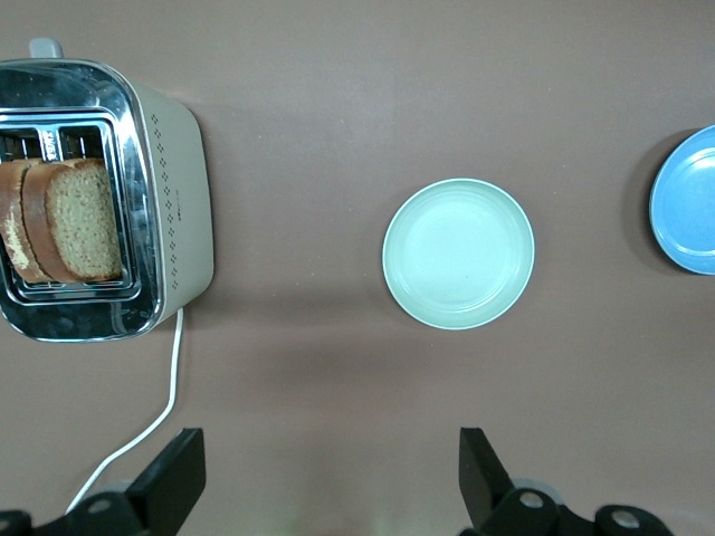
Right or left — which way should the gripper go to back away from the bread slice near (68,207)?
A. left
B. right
B.
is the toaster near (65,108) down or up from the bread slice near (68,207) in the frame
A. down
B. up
B.
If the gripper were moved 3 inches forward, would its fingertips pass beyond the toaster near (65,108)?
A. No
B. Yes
A.
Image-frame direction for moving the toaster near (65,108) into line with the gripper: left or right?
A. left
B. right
B.
